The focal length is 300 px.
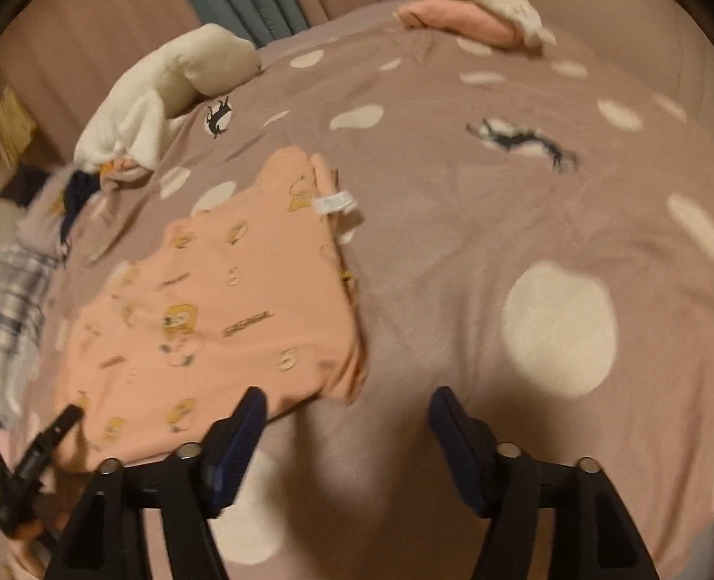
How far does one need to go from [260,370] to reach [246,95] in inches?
20.96

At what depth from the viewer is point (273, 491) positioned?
110 millimetres

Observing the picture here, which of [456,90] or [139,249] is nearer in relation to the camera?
[456,90]

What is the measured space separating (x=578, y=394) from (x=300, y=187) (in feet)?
0.675

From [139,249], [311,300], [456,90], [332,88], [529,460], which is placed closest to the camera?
[529,460]

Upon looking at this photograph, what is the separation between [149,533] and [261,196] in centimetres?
25.1

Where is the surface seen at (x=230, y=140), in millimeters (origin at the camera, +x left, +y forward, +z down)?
(200, 411, -245)

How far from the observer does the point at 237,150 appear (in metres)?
0.373

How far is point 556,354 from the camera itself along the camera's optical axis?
106 mm

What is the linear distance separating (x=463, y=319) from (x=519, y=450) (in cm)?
6.8

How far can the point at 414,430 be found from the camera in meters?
0.110

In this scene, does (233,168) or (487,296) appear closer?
(487,296)

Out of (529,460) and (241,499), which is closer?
(529,460)

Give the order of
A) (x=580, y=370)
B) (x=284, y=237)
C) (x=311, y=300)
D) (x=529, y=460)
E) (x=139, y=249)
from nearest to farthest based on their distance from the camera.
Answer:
(x=529, y=460)
(x=580, y=370)
(x=311, y=300)
(x=284, y=237)
(x=139, y=249)

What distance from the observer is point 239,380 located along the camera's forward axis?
0.468 feet

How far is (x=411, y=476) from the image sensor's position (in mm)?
100

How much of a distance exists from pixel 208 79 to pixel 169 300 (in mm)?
508

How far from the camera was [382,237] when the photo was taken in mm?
178

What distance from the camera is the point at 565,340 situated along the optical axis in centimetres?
10.8

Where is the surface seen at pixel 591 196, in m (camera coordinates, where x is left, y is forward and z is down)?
(-0.156, 0.148, -0.066)

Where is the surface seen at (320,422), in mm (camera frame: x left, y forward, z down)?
(17, 125, 59)

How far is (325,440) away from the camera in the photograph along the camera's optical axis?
0.119 metres

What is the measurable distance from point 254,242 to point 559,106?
1.089 feet
